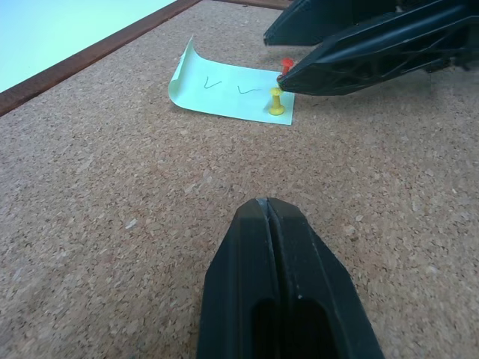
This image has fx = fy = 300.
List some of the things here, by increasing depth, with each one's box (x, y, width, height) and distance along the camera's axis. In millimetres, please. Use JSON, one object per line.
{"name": "yellow push pin", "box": [269, 88, 16, 27], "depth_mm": 151}
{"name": "red push pin", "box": [278, 58, 15, 21], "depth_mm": 164}
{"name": "light green paper note", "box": [168, 39, 126, 86], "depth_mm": 170}

